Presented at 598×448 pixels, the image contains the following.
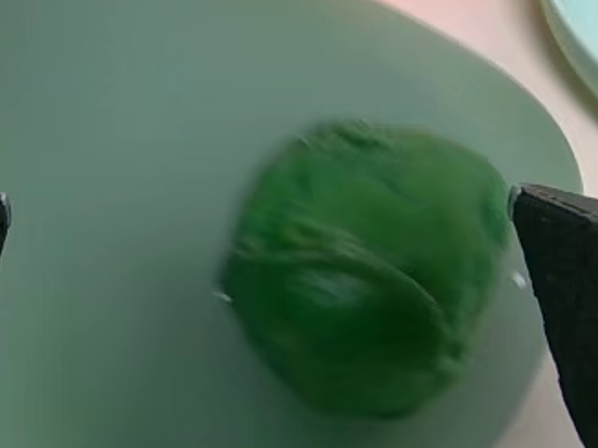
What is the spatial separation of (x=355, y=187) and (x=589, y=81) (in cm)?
11.6

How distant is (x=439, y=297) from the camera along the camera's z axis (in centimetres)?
13.2

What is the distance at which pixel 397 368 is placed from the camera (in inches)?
5.28

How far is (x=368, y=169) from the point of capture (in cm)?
14.0

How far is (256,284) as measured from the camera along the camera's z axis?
0.139 meters

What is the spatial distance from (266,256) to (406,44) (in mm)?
124

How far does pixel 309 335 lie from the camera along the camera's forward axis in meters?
0.133

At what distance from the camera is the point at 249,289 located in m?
0.141

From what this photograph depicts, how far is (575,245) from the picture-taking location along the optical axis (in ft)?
0.299

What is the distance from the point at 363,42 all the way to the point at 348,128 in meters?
0.089

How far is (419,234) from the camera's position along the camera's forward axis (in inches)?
5.25

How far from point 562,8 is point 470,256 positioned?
0.120m

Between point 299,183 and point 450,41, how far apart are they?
0.121 meters

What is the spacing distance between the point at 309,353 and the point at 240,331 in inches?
1.38

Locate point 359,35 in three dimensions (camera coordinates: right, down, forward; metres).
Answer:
(0.019, -0.061, 0.234)

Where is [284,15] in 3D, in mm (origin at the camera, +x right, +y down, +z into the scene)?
(-5, -69, 237)

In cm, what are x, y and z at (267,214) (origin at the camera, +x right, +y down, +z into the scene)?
(-0.6, -0.2, 13.9)

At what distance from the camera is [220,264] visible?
0.174 m
